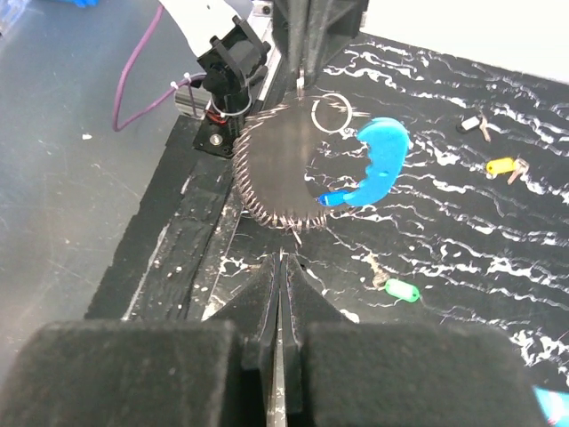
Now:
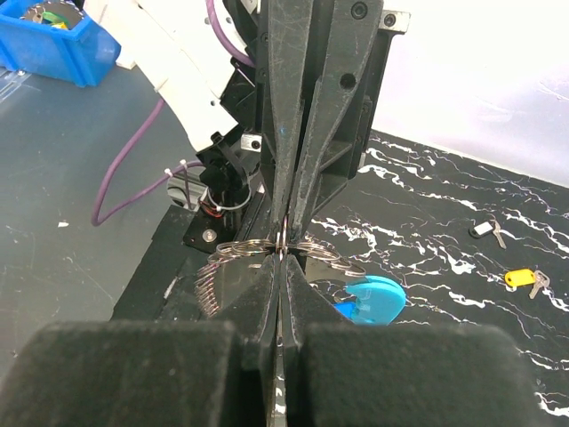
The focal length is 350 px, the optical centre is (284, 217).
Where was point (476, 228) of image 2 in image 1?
[463, 123]
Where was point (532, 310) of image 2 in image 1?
[508, 193]
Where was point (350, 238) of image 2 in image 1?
[344, 137]
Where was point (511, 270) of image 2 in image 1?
[493, 160]
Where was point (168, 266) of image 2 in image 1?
[182, 167]
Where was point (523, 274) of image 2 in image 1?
[504, 162]
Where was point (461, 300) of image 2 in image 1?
[444, 186]
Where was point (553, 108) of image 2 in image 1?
out of view
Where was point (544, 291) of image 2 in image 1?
[522, 177]
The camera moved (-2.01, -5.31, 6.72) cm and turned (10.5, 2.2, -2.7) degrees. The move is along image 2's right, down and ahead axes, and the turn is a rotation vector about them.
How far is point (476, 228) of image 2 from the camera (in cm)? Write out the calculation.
In image 1: (463, 123)
Lens distortion: small
Without the rotation = (463, 123) rotated by (-10.5, -2.2, 2.7) degrees = (444, 198)
Shift in x = 444 - 476 = -32 px
Pixels from centre = 444 - 284 = 160 px
Depth = (focal length · move right - pixels from centre · move ahead) / shift = (350 · (-2.01) - 160 · 6.72) / (-32) = (-703.5 - 1075.2) / (-32) = -1778.7 / (-32) = 55.6 cm
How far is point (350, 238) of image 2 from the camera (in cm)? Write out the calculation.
In image 1: (344, 137)
Lens distortion: small
Without the rotation = (344, 137) rotated by (-10.5, -2.2, 2.7) degrees = (331, 205)
Shift in y = 205 - 238 = -33 px
Pixels from centre = 205 - 217 = -12 px
Depth = (focal length · move down - pixels from centre · move ahead) / shift = (350 · (-5.31) - (-12) · 6.72) / (-33) = (-1858.5 - (-80.64)) / (-33) = -1777.86 / (-33) = 53.9 cm
